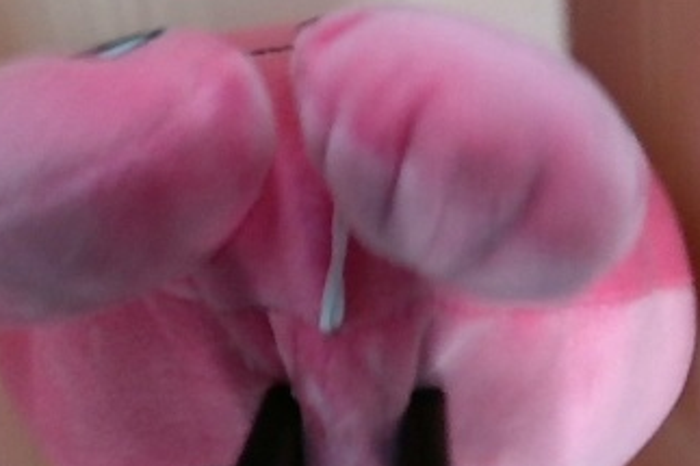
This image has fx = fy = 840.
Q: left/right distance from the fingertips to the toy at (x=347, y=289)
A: 2 millimetres left.
